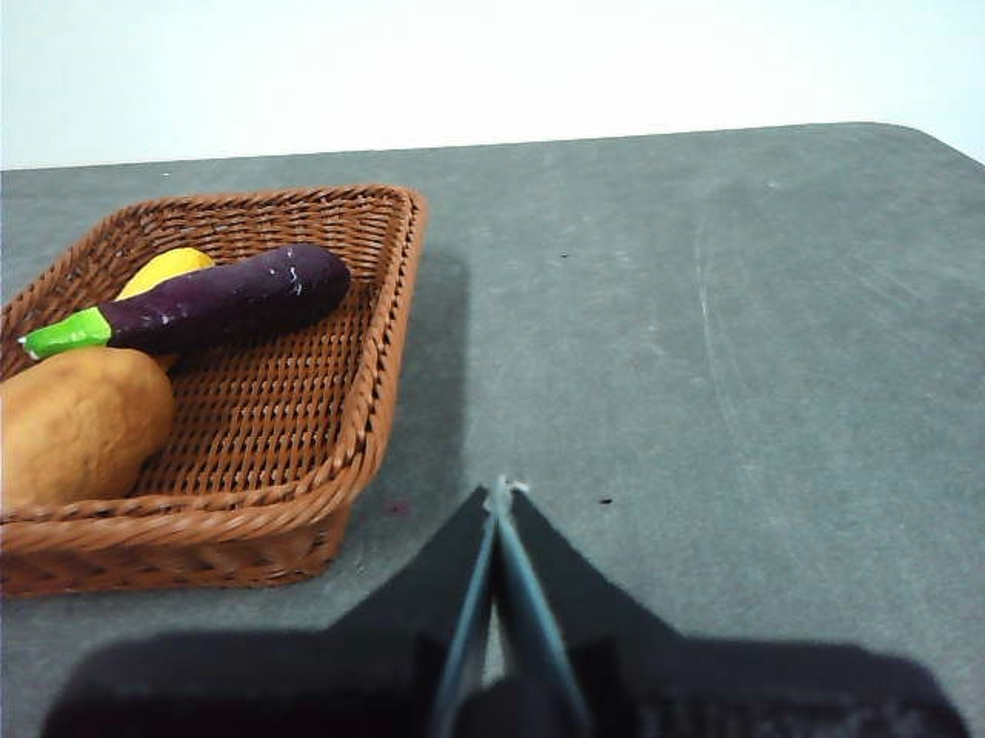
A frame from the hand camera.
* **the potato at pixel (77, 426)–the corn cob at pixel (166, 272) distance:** 13.4 cm
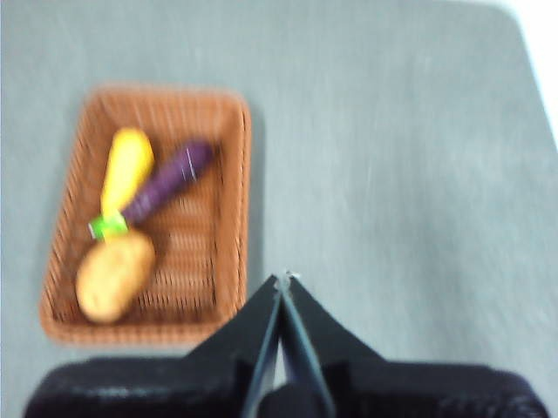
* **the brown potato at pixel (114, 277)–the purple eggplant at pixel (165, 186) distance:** 11.1 cm
